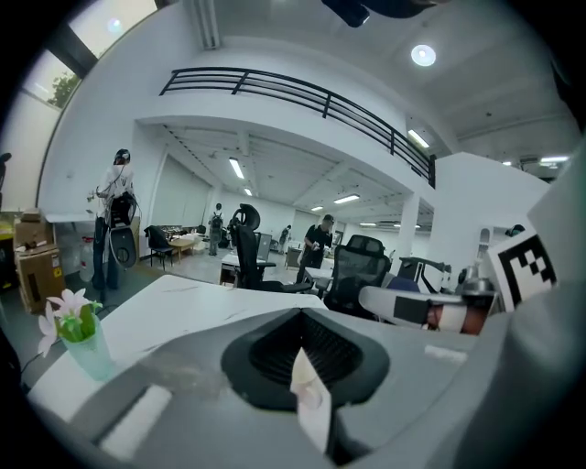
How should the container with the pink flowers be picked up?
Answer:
Grip the container gently around its sides and keep it upright, without squeezing the petals or leaves.
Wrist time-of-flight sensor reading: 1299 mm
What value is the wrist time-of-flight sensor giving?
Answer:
The wrist time-of-flight sensor reads 1299 mm.
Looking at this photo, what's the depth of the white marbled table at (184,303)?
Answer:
0.34 m.
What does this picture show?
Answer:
It shows a fisheye view of a large white office-like room with people, black chairs, a white table and a flower arrangement, seen from a gripper's camera.
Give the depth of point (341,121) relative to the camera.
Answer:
1.87 m.
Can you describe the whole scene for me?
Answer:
This is a wide fisheye view of a bright, white-walled indoor workspace with a railed upper level. A white table with pink flowers in a pale green container is in front, with black office chairs behind it. Several people are standing around the room, and part of the gripper fills the bottom of the view.
